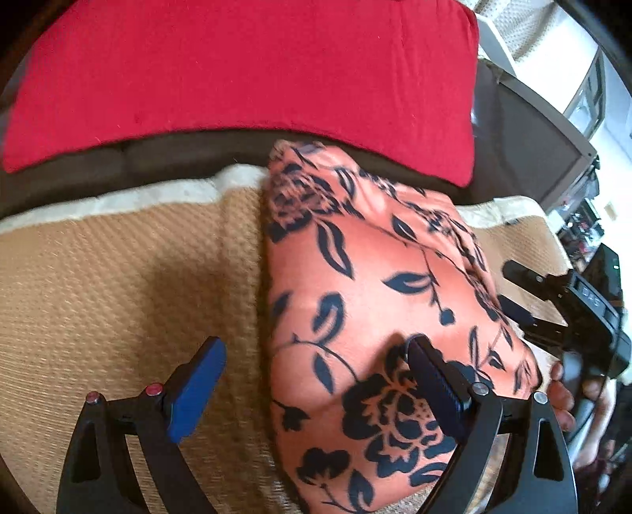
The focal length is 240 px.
how far the spot at pixel (307, 89) from the spot at pixel (131, 347)
Report lengths in cm. Use a full sentence. Answer: The distance of the spot at pixel (307, 89) from the spot at pixel (131, 347) is about 32.7 cm.
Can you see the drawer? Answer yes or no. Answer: No.
Give me the depth of the spot at pixel (234, 342). Report lengths in cm. Use a full sentence. Answer: The range from the camera to the spot at pixel (234, 342) is 14.5 cm.
